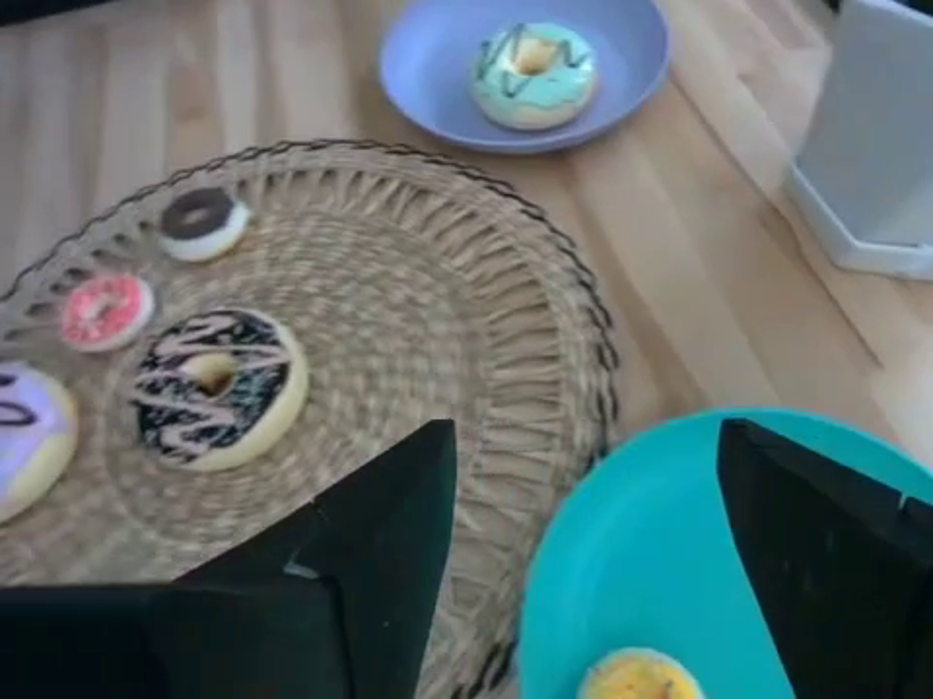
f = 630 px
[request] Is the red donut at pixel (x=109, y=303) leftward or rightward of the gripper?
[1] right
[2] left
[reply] [2]
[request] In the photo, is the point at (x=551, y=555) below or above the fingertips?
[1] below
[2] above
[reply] [1]
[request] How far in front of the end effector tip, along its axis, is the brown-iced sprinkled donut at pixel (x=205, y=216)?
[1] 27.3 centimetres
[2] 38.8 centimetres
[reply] [1]
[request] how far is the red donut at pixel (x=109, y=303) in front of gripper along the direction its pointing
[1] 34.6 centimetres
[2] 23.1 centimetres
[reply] [2]
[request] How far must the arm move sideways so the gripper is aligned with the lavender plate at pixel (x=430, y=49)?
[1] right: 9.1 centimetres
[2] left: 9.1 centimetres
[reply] [2]
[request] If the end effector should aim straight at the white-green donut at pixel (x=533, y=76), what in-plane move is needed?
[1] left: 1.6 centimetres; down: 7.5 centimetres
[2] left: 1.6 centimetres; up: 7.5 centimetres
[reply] [2]
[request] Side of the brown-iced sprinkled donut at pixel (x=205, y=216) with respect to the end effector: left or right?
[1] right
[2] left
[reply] [2]
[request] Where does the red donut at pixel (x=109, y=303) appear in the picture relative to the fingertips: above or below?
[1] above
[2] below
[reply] [1]
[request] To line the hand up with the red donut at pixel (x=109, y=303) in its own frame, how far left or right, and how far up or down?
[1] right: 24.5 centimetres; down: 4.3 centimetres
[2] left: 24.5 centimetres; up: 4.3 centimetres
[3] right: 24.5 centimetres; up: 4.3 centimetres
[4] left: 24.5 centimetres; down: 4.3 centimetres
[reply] [4]
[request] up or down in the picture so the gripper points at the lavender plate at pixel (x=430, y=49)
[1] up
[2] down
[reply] [1]
